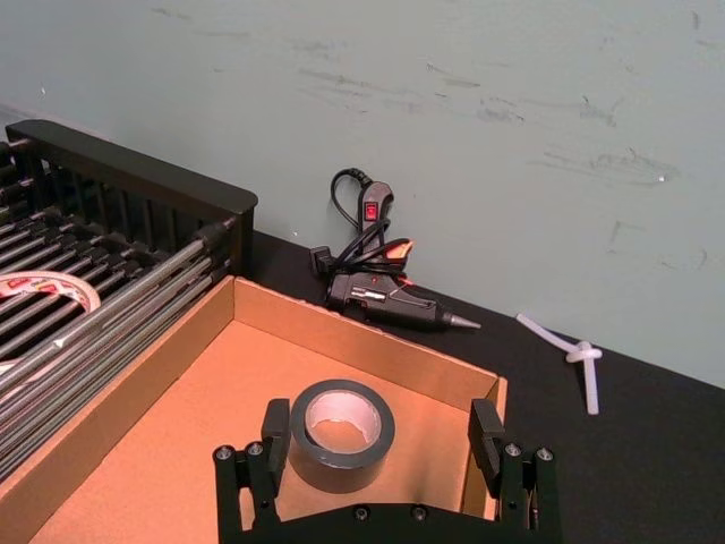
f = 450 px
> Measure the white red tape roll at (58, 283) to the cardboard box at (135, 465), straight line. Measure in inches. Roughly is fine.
6 in
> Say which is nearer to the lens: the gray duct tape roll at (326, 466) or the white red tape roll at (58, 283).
the gray duct tape roll
